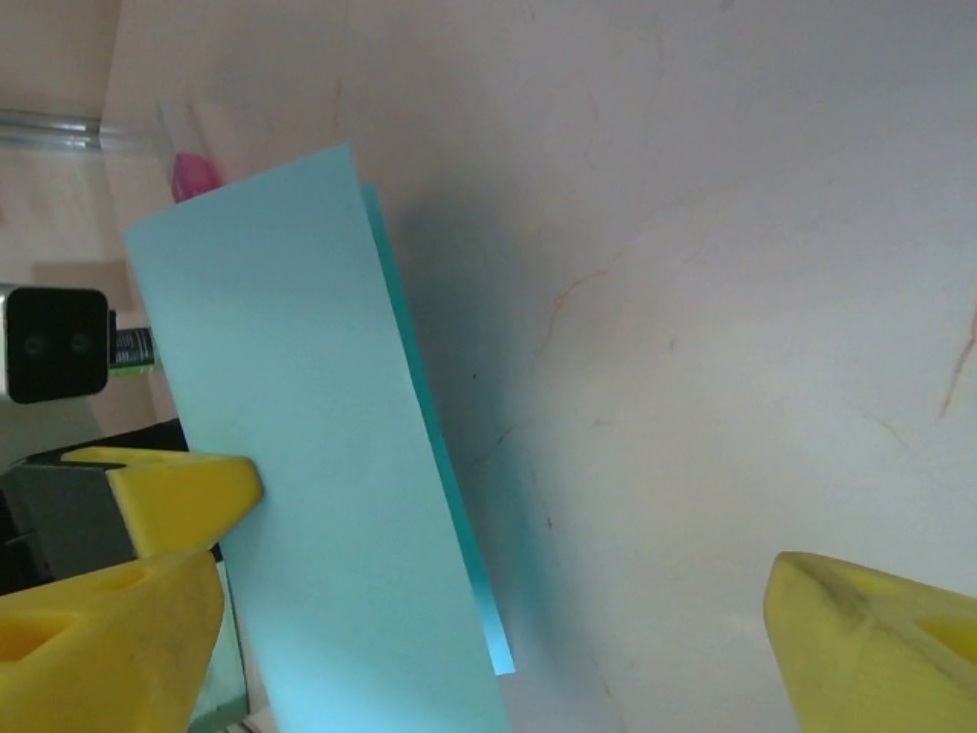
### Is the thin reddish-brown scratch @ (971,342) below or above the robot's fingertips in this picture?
Above

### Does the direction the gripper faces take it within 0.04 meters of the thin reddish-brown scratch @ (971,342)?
No

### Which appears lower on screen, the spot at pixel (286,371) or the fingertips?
The fingertips

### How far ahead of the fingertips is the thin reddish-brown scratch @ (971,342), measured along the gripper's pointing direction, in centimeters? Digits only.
3.2

